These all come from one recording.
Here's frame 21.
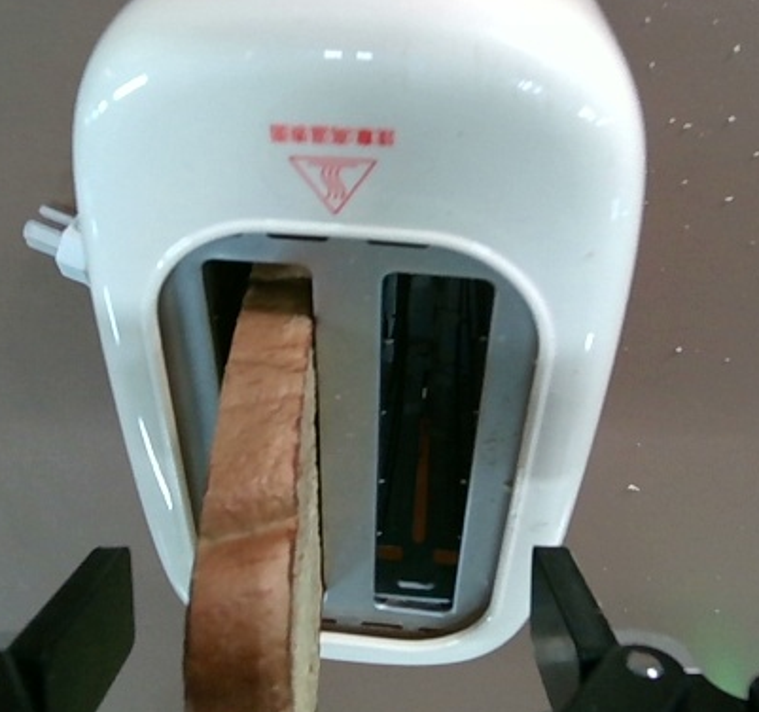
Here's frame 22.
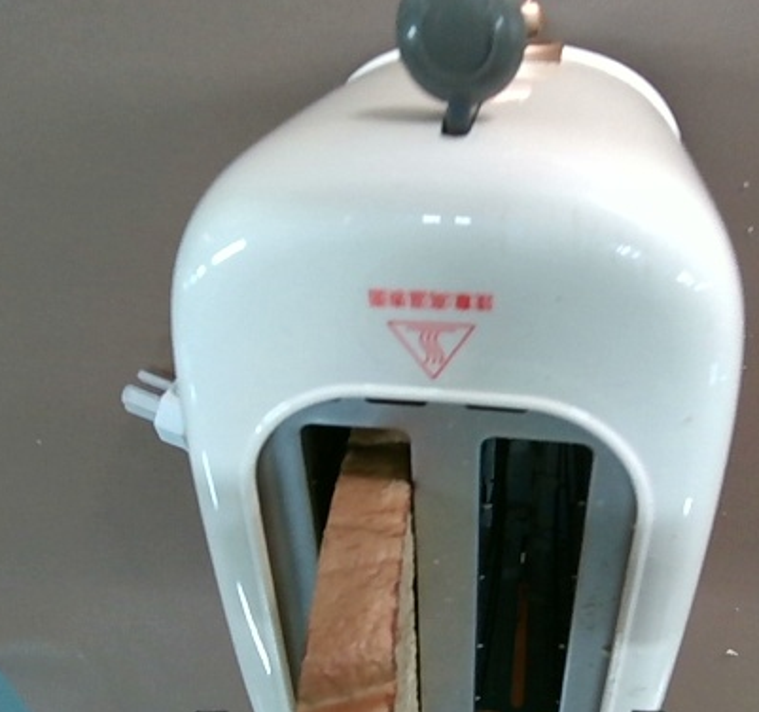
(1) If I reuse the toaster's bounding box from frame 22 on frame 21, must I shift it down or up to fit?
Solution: Up.
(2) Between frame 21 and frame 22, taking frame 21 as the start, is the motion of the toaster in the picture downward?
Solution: Yes.
